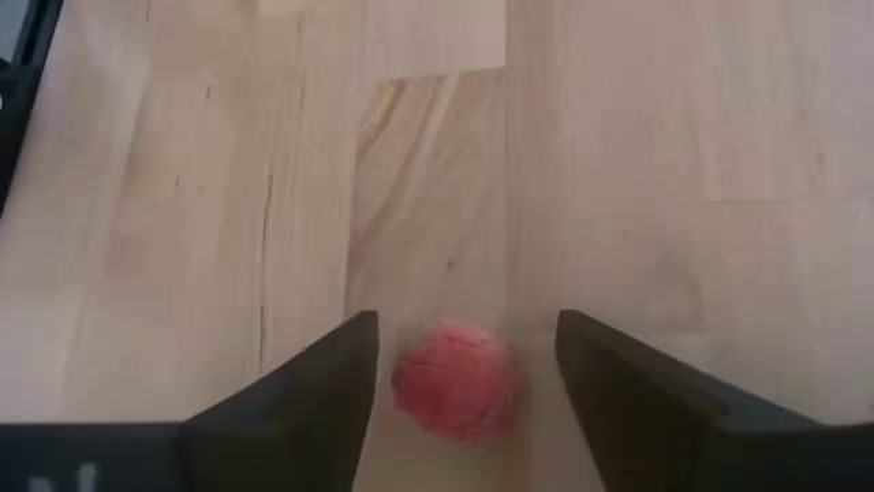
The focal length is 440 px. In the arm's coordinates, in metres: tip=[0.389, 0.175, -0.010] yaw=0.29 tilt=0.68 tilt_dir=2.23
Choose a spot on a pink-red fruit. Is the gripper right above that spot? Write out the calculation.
Pink-red fruit: pixel (458, 380)
Going straight down, the gripper lands at: (476, 323)
Gap right in the picture ≈ -0.002 m
Gap up in the picture ≈ -0.013 m
Picture right, in the arm's axes = (cos(yaw), sin(yaw)) = (cos(0.29), sin(0.29)) = (0.958, 0.286)
Picture up, in the arm's axes = (-sin(yaw), cos(yaw)) = (-0.286, 0.958)
Move = gap right * picture right + gap up * picture up = -0.002 * (0.958, 0.286) + (-0.013) * (-0.286, 0.958) = (0.002, -0.013) m
Target = tip + move = (0.389, 0.175) + (0.002, -0.013) = (0.391, 0.162) m
Length of the move = sqrt(0.002^2 + (-0.013)^2) = 0.013 m
Lined up (within 0.02 m)? 0.013 < 0.02, so yes
